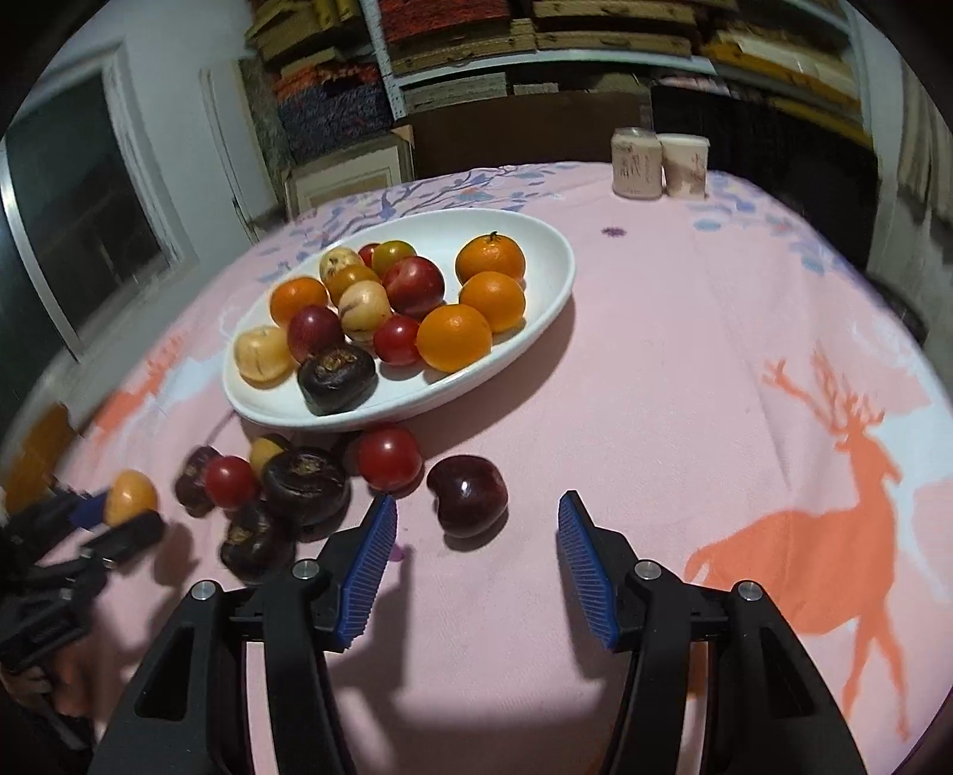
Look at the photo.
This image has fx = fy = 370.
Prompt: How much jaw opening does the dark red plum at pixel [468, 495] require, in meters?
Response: 0.027 m

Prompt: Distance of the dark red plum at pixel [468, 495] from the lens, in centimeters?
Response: 12.8 cm

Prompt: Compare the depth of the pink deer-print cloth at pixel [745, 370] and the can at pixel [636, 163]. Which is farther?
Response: the can

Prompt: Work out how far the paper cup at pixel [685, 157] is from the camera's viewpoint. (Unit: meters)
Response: 0.318 m

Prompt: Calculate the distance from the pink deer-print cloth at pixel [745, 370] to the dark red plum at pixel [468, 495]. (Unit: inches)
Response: 6.4 in

